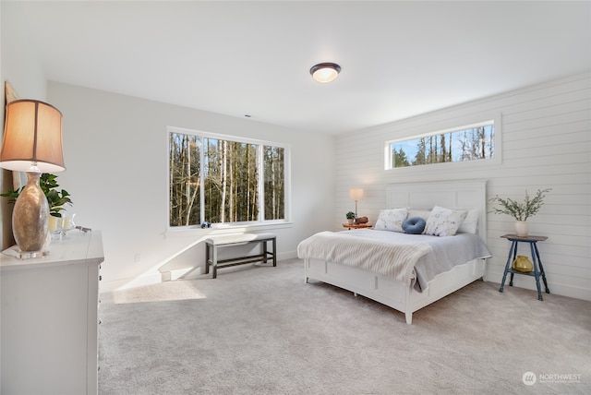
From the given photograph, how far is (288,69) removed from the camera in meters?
2.94

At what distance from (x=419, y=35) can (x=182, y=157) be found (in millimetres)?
3501

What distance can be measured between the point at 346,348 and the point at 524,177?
129 inches

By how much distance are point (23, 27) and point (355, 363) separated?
3.55 m

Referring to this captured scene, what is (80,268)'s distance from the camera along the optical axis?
131 cm

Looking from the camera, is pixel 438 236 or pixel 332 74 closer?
pixel 332 74

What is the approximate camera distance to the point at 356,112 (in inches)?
173

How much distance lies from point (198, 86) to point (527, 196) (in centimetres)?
444

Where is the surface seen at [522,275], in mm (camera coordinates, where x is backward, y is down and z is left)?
(-3539, 1023, -2973)

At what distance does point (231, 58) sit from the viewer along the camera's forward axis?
2.71 meters

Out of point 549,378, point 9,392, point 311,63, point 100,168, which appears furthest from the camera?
point 100,168

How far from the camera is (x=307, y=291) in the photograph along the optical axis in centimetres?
347

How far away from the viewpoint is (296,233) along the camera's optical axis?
18.0 ft

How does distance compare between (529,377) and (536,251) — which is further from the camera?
(536,251)

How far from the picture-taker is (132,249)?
144 inches

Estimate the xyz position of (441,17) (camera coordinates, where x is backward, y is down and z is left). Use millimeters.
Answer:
(-2113, -1406, -1146)

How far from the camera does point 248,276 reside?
414 centimetres

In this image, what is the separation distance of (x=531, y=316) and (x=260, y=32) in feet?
12.2

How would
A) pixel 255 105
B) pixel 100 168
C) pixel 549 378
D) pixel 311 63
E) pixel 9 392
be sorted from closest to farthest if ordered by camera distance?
pixel 9 392 < pixel 549 378 < pixel 311 63 < pixel 100 168 < pixel 255 105

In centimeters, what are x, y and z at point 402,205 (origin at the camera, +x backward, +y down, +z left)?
(-476, 14, -188)

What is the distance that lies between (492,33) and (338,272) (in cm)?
280

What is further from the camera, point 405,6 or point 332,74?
point 332,74

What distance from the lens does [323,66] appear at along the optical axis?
9.17 ft
